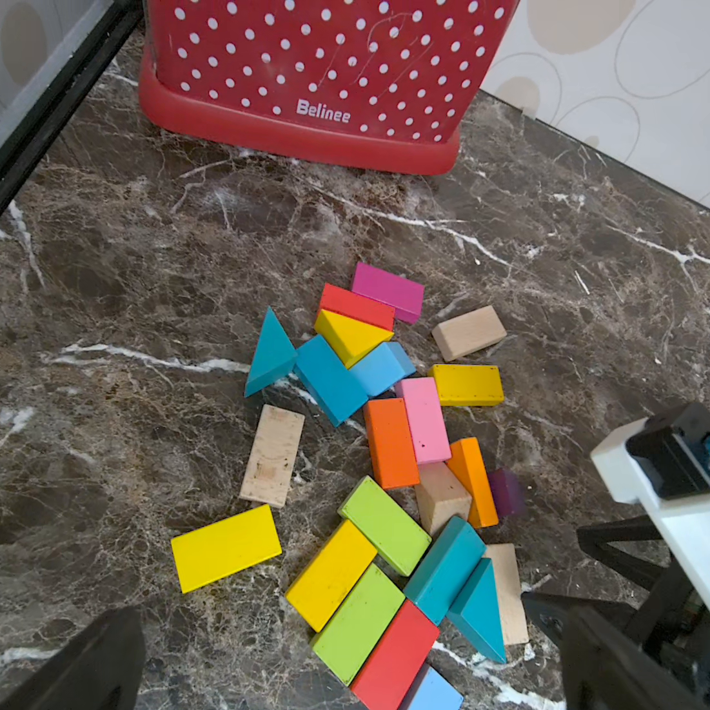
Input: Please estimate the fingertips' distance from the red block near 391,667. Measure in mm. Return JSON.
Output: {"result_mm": 205}
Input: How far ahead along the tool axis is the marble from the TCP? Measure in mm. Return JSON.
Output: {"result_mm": 161}
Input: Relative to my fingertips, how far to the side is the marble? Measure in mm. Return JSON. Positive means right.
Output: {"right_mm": -184}
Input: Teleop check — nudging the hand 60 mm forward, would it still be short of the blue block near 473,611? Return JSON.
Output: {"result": true}
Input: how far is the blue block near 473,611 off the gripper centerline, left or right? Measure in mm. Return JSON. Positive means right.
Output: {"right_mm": 82}
